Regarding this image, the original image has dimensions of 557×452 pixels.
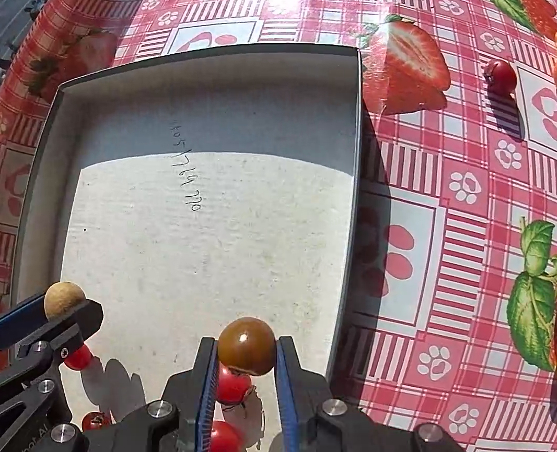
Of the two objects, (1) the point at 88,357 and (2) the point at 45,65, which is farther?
(2) the point at 45,65

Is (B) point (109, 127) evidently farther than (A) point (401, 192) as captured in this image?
Yes

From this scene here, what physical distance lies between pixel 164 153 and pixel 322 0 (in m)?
0.161

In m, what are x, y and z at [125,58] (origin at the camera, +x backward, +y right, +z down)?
(-0.222, -0.122, -0.145)

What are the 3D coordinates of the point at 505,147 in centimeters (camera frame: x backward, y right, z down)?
(-15.3, 13.5, -5.1)

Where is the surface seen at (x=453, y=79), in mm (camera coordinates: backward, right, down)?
(-166, 111, -95)

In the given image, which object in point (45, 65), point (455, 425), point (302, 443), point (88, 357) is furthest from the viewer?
point (45, 65)

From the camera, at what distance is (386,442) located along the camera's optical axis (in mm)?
64

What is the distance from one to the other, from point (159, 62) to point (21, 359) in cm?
17.5

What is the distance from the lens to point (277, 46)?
0.495 ft

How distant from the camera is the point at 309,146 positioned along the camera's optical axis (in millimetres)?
170

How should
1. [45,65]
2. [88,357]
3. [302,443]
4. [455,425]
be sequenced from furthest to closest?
[45,65], [88,357], [455,425], [302,443]

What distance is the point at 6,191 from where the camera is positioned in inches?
7.47

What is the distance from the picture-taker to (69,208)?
199 mm

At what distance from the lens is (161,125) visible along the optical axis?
0.630 feet

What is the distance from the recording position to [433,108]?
165mm

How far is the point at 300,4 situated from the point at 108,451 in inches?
10.54

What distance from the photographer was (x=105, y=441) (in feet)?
0.187

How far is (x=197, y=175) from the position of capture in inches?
7.06

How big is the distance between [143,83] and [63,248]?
12.9cm

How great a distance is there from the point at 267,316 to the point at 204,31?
20.8cm

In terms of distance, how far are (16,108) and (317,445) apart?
0.977 feet

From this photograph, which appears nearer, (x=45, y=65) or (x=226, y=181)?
(x=226, y=181)
